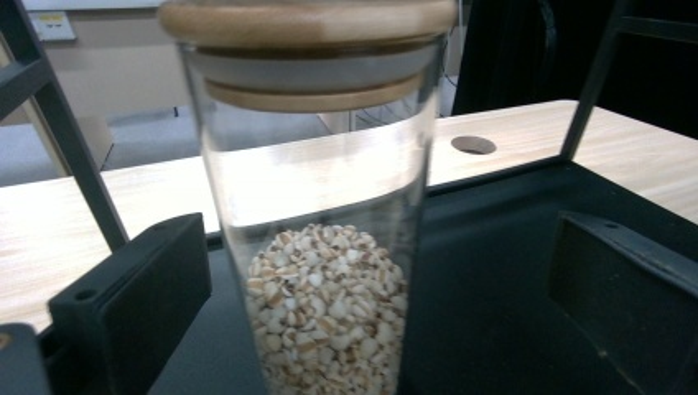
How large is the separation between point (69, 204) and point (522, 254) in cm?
41.5

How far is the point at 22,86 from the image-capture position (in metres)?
0.197

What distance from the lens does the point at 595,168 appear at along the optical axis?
0.401 meters

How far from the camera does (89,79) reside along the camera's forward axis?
1.480 m

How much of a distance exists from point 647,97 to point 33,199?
109.6 cm

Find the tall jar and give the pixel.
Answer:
(318, 204)

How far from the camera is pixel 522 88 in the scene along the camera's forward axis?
1116mm

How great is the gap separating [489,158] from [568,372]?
288 millimetres

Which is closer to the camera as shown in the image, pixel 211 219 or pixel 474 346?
pixel 474 346

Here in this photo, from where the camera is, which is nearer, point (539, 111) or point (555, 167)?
point (555, 167)

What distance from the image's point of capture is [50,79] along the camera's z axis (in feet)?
0.761

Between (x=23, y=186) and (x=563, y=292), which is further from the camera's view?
(x=23, y=186)

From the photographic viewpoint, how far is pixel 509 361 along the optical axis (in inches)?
7.75

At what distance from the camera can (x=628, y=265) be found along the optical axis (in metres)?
0.070

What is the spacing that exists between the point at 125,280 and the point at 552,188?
379 millimetres

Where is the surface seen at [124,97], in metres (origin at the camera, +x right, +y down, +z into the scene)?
(-0.989, -0.440, 1.561)

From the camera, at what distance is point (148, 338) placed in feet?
0.215

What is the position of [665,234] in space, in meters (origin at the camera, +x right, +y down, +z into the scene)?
(0.267, 0.031, 0.299)
